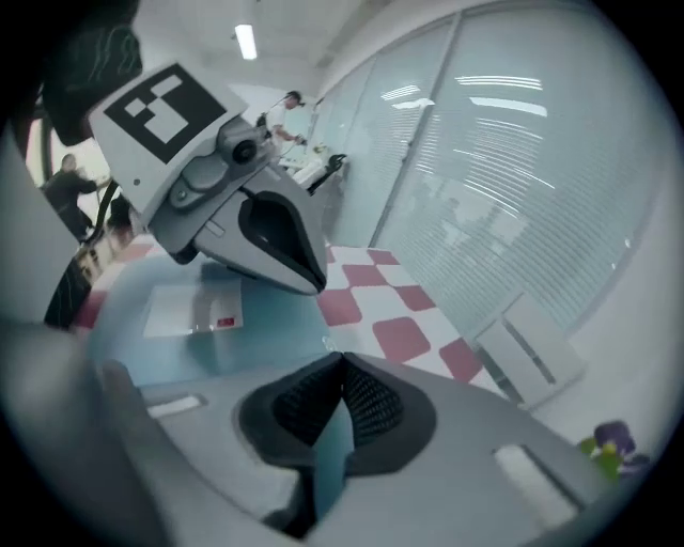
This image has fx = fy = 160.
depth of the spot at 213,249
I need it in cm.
Around 8.3 cm

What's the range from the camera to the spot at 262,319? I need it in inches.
Around 5.1 in

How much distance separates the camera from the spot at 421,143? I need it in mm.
Around 706 mm

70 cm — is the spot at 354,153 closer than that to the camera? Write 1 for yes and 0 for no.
0

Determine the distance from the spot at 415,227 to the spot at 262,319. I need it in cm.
Around 86.3 cm

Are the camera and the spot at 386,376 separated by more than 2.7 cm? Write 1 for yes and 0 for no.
1

